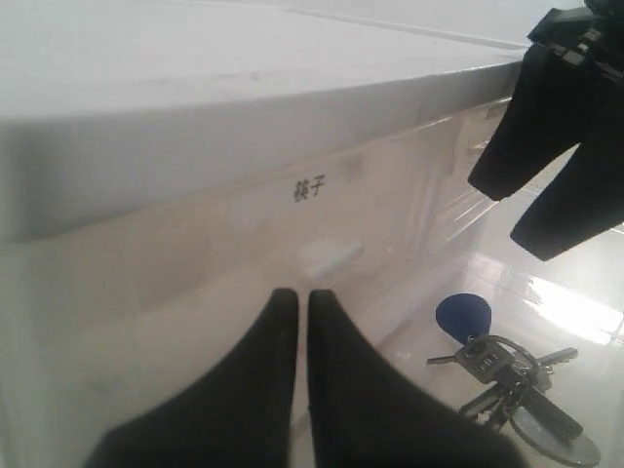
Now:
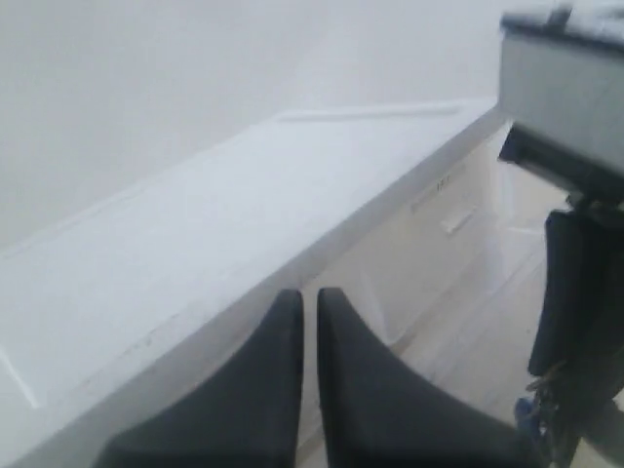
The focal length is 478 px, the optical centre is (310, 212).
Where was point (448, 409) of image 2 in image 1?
on the gripper
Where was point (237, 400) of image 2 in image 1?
on the gripper
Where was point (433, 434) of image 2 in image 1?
on the gripper
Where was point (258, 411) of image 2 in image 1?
on the gripper
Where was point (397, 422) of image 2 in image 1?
on the gripper
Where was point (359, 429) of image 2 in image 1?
on the gripper
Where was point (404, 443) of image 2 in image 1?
on the gripper
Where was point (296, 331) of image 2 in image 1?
on the gripper
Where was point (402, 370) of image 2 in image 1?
on the gripper
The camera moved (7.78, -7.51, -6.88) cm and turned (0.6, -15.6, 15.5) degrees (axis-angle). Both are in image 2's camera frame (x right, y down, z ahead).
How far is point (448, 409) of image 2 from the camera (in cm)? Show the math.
In image 1: it moves with the camera, so can't triangulate
Depth by eye ≈ 6.5 cm
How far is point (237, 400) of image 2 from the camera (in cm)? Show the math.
In image 1: it moves with the camera, so can't triangulate
Depth by eye ≈ 6.7 cm
